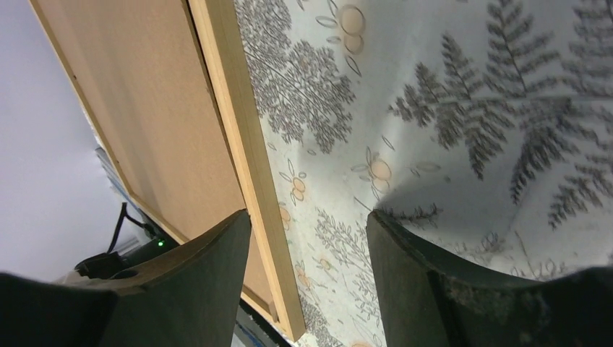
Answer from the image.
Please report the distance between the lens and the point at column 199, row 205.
Roughly 30 centimeters from the viewpoint.
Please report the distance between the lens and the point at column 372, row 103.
Roughly 12 centimeters from the viewpoint.
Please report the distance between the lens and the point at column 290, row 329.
Roughly 26 centimeters from the viewpoint.
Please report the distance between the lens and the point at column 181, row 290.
Roughly 7 centimeters from the viewpoint.
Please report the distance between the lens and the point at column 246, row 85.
Roughly 17 centimeters from the viewpoint.
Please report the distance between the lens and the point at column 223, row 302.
Roughly 10 centimeters from the viewpoint.
